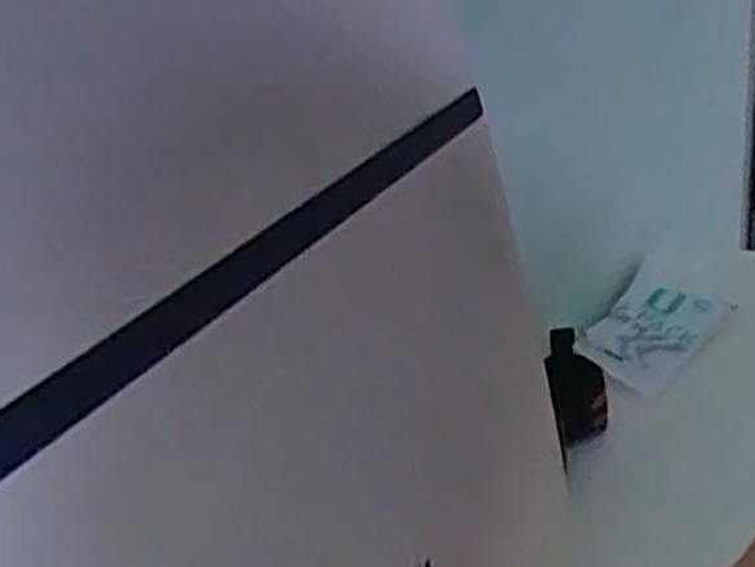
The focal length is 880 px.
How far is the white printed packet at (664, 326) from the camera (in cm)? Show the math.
Opposite edges: (706, 265), (606, 374)
Actual size ≈ 12.6 cm
Size in pixels = √((706 - 606)² + (374 - 265)²) = 148 px
Depth = focal length × actual size / size in pixels = 880 × 12.6 / 148 = 74.9 cm
